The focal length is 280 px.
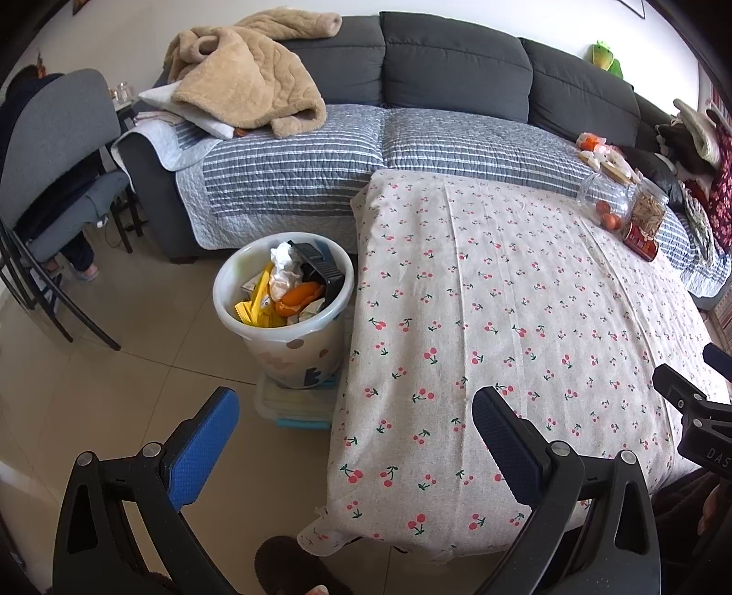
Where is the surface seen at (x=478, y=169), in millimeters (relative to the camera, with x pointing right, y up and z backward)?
(254, 294, -503)

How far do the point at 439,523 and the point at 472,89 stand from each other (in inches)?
44.82

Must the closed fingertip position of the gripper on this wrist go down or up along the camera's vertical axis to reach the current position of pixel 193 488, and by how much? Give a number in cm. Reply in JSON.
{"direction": "down", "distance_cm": 2.0}

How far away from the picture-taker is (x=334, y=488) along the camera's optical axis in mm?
182

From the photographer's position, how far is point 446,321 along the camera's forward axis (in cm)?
27.5

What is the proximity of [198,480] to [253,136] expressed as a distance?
727 mm

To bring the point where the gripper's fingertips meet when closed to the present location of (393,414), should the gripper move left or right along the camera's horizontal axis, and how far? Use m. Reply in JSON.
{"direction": "right", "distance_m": 0.029}

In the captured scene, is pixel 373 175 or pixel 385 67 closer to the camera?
pixel 373 175

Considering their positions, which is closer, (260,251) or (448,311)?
(448,311)

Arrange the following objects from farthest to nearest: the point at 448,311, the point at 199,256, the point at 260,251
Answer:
the point at 199,256 > the point at 260,251 > the point at 448,311

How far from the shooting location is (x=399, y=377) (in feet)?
0.80

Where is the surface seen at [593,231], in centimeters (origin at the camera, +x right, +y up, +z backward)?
(46.0, 15.1, -39.0)

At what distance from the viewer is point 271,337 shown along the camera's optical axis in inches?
11.42

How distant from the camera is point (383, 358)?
25.8cm

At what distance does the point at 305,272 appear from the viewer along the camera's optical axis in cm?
37.2

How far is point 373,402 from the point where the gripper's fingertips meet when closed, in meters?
0.11

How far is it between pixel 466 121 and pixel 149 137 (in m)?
0.92

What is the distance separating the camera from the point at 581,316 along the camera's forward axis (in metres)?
0.27

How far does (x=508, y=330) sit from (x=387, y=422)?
159 millimetres

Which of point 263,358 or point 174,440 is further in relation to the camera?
point 263,358

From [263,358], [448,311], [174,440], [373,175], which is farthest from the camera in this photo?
[373,175]

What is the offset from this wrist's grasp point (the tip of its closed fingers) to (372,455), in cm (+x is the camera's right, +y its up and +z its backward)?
(1.1, -7.9, -6.6)

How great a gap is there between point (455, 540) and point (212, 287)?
85.1cm

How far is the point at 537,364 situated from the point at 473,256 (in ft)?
0.54

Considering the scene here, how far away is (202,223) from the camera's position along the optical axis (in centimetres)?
66.8

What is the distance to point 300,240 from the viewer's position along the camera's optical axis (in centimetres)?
40.0

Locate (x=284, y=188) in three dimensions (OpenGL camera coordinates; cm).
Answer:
(-16.8, 27.2, -58.3)
